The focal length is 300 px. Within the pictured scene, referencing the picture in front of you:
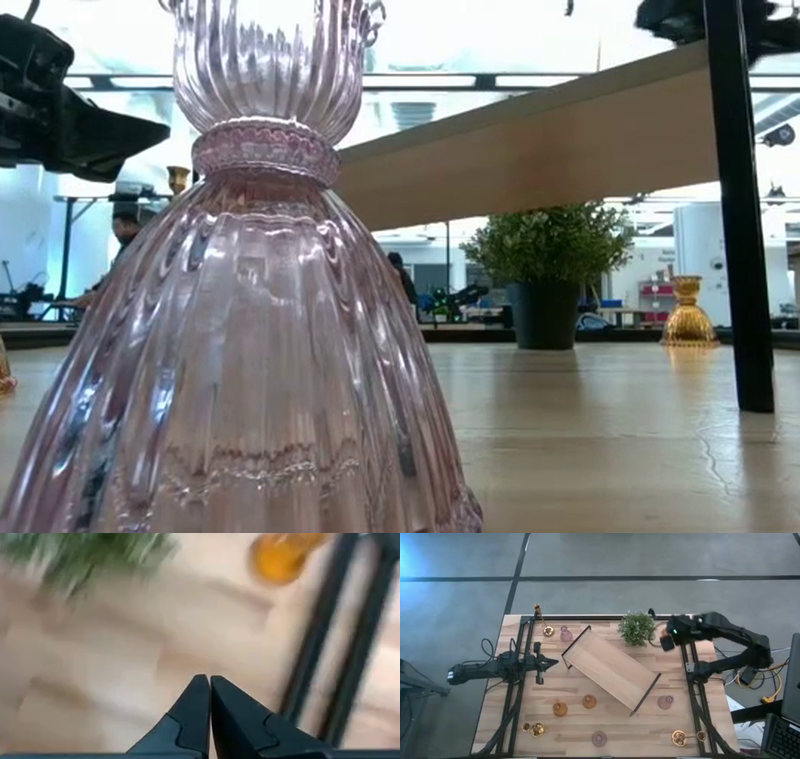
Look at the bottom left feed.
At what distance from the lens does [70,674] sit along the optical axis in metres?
0.34

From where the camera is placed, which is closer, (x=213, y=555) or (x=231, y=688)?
(x=231, y=688)

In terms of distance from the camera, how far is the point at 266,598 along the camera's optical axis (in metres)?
0.36

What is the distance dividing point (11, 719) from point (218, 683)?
12.98 inches

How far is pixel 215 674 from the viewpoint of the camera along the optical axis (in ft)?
1.16

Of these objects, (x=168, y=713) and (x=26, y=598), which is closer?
(x=168, y=713)

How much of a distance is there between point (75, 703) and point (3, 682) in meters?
0.09

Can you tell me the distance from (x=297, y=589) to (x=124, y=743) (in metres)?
0.27

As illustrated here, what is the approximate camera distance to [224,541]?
0.36m

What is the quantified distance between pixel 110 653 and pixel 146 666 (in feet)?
0.14

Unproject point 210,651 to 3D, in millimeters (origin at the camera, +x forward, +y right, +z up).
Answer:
(353, 13, -6)

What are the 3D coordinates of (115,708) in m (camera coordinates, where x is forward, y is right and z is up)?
(0.342, -0.097, -0.071)

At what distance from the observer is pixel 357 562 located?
36.7cm

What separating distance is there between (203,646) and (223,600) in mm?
59

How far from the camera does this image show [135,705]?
34.4 centimetres

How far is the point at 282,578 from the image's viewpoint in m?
0.36

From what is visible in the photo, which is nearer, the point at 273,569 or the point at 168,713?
the point at 168,713

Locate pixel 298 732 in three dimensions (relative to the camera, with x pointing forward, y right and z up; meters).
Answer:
(0.068, 0.022, -0.019)

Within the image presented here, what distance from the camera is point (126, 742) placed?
34.2cm

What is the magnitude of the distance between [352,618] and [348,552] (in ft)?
0.26

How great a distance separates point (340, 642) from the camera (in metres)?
0.36
